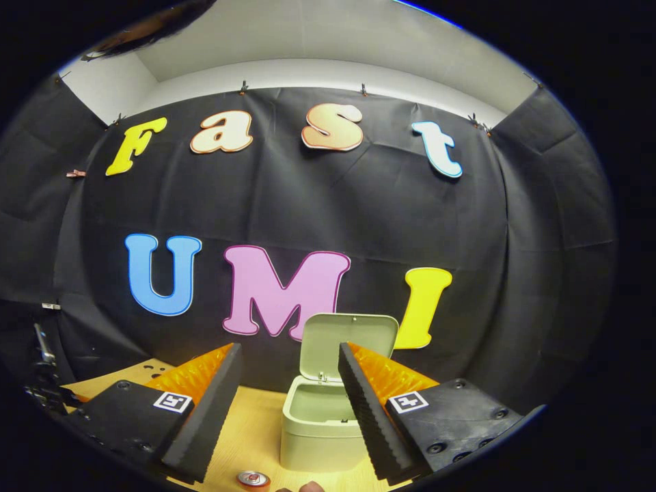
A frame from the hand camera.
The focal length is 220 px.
### what depth is the point at [204, 332] at
I need it in metres. Number only.
0.570

### So how far is the point at [132, 303] from the point at [243, 305], in metres? Number only.
0.464

### what is distance of the point at [274, 391] to the camera
I need it in metres. Number only.
0.624

### Distance of the point at [188, 257] from camera < 1 metre? Yes or no?
Yes

